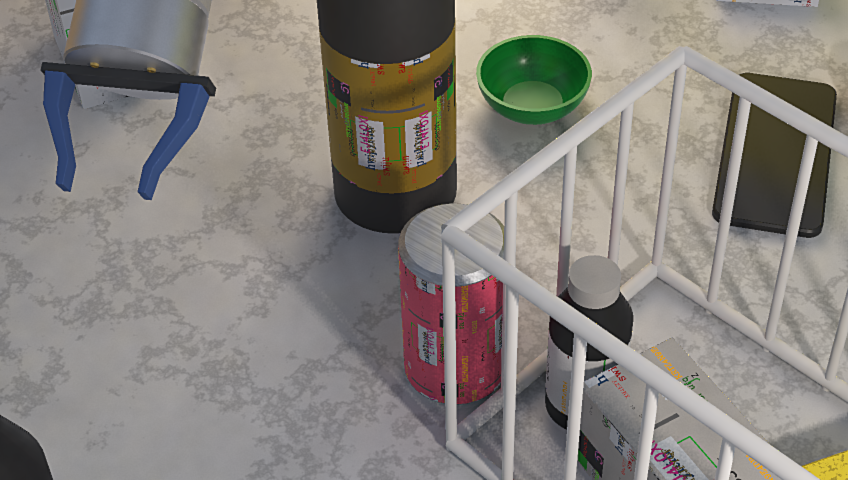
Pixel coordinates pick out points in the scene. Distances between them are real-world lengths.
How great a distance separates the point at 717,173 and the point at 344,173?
270mm

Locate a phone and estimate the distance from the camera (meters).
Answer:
(777, 159), 1.136 meters

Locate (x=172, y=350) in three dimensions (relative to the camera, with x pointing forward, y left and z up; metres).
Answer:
(1.039, 0.165, -0.072)

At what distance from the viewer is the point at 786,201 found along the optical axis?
43.59 inches

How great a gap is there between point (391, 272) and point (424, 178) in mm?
68

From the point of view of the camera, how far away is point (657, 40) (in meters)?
1.240

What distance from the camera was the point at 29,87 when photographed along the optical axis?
4.001 feet

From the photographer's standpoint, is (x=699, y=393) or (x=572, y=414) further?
(x=699, y=393)

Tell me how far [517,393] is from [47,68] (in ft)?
1.143

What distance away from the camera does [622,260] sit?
1.084 m

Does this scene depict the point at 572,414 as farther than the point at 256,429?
No

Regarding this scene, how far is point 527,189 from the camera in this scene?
1.133 m

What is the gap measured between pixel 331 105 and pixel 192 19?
16.9cm

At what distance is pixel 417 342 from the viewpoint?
0.968 metres

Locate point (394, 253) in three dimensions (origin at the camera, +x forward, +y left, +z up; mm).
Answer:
(1093, 20, -9)

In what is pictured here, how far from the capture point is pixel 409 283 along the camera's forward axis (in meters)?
0.934

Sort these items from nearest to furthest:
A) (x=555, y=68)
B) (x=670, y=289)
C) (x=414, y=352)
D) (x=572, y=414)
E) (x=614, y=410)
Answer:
(x=572, y=414), (x=614, y=410), (x=414, y=352), (x=670, y=289), (x=555, y=68)

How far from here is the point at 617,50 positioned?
1.233 metres
